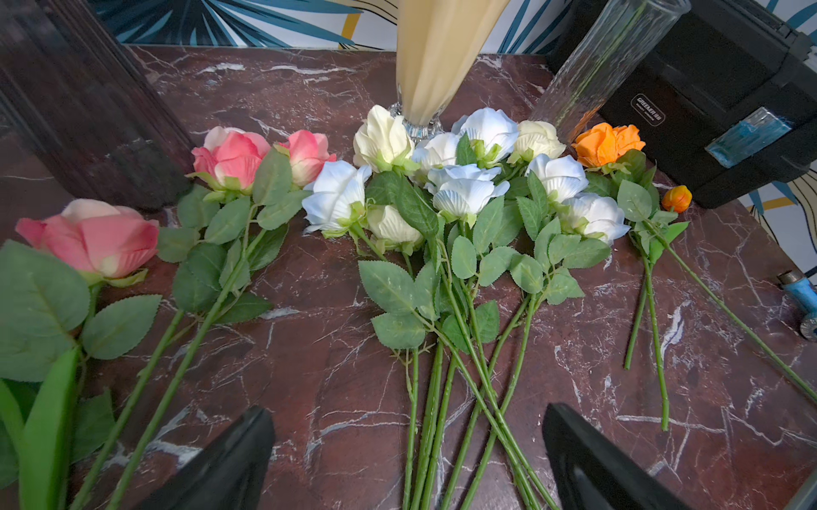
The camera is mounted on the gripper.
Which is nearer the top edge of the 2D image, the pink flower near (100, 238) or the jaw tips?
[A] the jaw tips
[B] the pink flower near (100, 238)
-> B
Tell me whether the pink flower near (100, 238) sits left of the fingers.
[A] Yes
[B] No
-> A
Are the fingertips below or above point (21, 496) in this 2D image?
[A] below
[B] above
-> B
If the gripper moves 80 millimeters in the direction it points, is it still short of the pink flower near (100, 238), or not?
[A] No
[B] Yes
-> B
